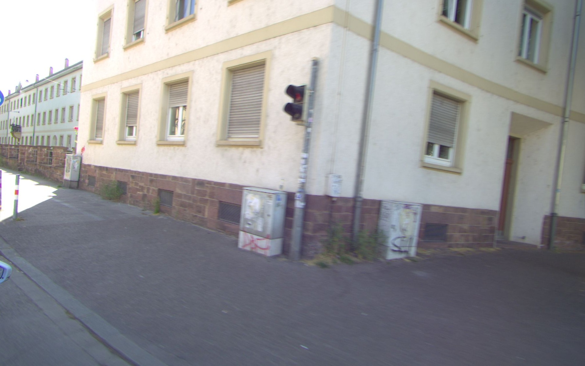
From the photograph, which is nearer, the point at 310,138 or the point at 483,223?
the point at 310,138

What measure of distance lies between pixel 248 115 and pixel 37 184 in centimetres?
1287

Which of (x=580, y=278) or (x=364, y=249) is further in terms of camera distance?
(x=580, y=278)

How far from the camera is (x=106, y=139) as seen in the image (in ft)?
34.9

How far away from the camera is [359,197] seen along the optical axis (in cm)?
544

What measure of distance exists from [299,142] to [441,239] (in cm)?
419

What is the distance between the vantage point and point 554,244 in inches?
346

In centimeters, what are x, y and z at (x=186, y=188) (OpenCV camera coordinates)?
(-266, -8, 740)

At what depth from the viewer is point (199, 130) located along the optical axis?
23.7 feet

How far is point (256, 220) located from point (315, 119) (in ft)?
6.53

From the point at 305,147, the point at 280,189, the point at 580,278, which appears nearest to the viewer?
the point at 305,147

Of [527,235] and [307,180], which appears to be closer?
[307,180]

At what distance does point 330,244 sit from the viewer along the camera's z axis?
201 inches

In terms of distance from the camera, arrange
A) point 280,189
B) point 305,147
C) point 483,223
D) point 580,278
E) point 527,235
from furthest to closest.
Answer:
point 527,235, point 483,223, point 580,278, point 280,189, point 305,147

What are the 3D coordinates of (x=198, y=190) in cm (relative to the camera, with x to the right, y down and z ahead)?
(-225, -1, 707)

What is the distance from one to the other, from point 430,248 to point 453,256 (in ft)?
1.53

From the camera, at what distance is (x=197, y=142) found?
722 centimetres

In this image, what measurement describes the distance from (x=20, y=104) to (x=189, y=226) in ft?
198

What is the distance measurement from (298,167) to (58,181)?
13974 millimetres

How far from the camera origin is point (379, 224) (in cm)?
590

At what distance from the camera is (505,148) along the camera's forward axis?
7.81m

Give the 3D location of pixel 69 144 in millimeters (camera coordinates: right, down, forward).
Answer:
(-24324, -4909, 32666)

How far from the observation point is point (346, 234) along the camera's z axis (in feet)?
17.6
